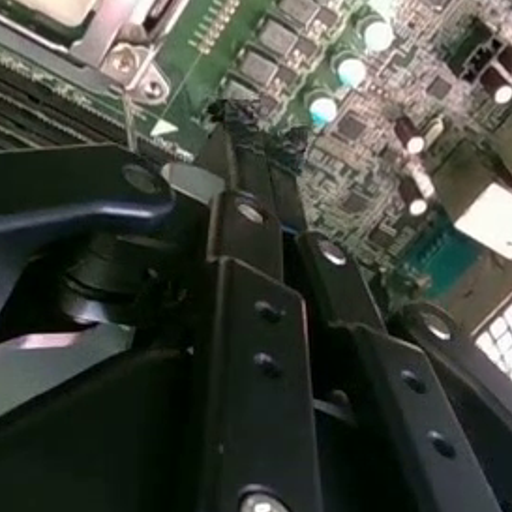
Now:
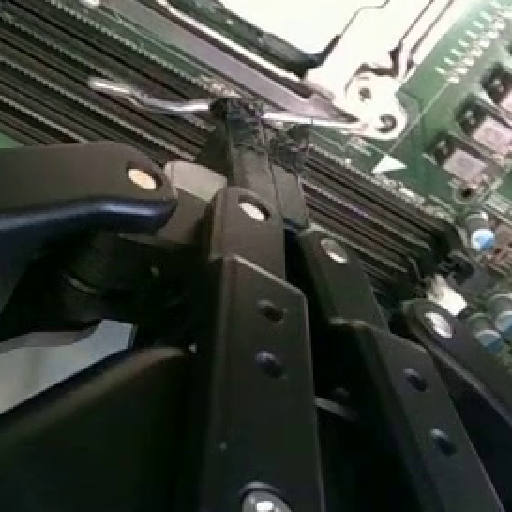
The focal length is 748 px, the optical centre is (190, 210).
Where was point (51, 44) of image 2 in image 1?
out of view
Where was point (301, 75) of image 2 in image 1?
[68, 47]
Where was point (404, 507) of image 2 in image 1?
on the gripper
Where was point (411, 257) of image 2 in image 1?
hidden
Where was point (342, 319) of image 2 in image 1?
on the gripper
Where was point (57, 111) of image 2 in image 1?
out of view
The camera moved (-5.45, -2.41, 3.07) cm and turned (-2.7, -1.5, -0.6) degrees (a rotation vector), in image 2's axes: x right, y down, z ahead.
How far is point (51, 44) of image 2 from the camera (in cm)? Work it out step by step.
Same point in image 1: out of view, so can't triangulate
Depth by eye ~ 18.2 cm
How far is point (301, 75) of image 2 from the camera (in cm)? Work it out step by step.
Same point in image 1: (68, 47)
Lens distortion: small
With the camera's turn undone = (68, 47) rotated by (2.7, 1.5, 0.6) degrees = (89, 9)
Disparity in x = 89 - 301 = -212 px
Pixels from centre = 89 - 190 = -101 px
Depth = (focal length * move right - pixels from centre * move ahead) / disparity = (748 * (-5.45) - (-101) * 3.07) / (-212) = (-4076.6 - (-310.07)) / (-212) = -3766.53 / (-212) = 17.8 cm
